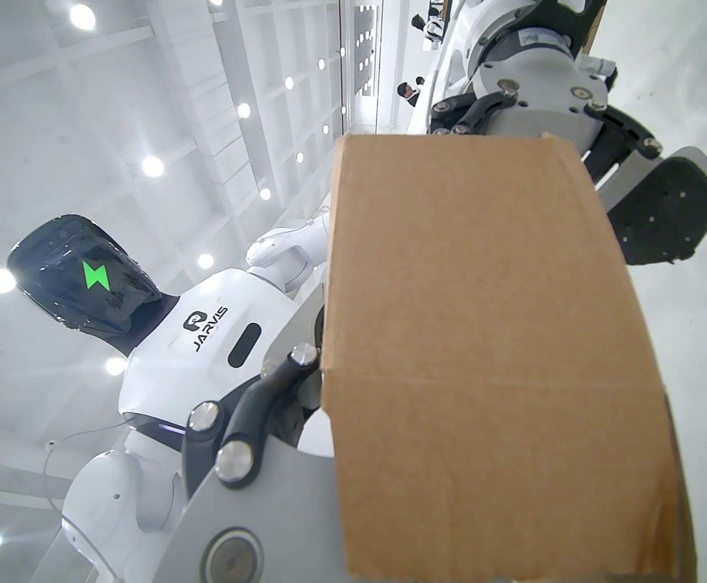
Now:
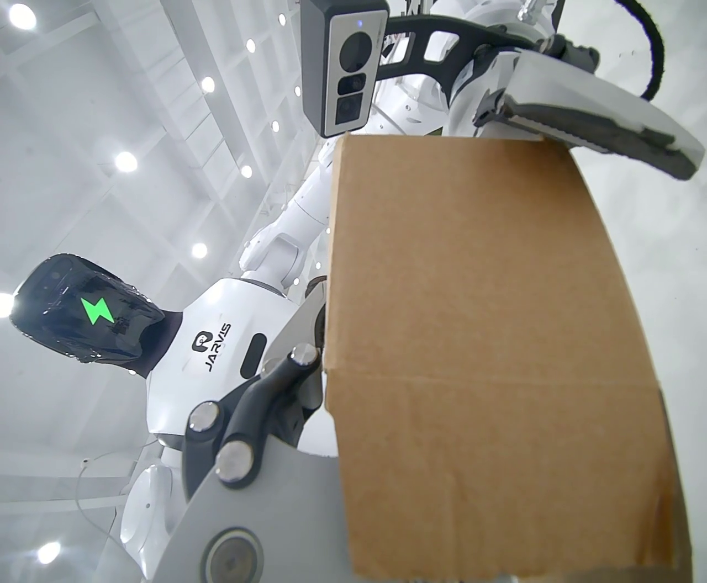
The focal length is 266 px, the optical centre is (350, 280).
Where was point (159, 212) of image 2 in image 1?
[174, 218]
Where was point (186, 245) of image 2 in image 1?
[193, 254]
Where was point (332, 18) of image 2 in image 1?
out of view
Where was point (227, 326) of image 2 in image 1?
[224, 309]
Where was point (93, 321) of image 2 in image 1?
[89, 285]
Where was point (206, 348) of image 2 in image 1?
[198, 327]
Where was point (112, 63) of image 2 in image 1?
[159, 76]
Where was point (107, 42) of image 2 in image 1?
[158, 57]
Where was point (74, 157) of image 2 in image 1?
[105, 153]
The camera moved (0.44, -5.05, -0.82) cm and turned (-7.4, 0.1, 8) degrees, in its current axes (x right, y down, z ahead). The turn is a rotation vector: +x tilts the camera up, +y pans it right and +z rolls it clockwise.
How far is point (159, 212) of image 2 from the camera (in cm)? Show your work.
Same point in image 1: (174, 218)
Lens distortion: too large to triangulate
Depth ≈ 377.0 cm
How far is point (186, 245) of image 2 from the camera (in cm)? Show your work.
Same point in image 1: (193, 254)
Lens distortion: small
With the camera's turn undone = (193, 254) rotated by (7.4, -0.1, -8) degrees = (185, 242)
Shift in y = 242 - 245 = -3 px, too small to triangulate
Depth ≈ 405.7 cm
